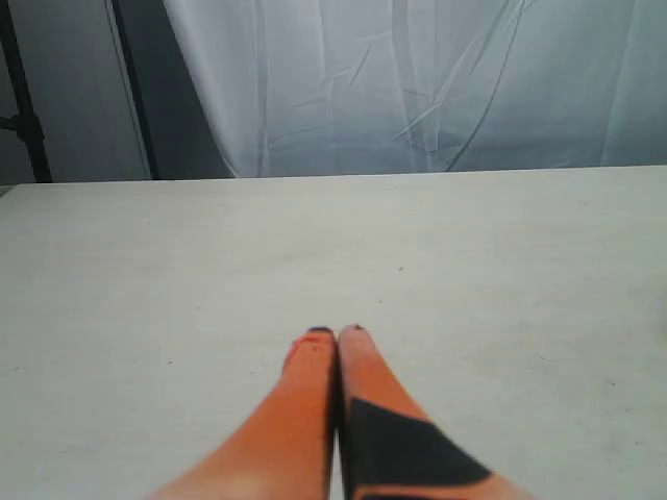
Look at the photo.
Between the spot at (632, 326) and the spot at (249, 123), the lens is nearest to the spot at (632, 326).
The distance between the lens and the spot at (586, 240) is 526 mm.
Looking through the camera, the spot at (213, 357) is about 391 mm away.
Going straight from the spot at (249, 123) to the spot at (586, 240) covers 465 mm.
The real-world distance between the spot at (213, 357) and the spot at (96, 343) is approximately 99 mm.
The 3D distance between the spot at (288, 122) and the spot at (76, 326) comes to 424 mm.
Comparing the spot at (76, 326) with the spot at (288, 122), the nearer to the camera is the spot at (76, 326).
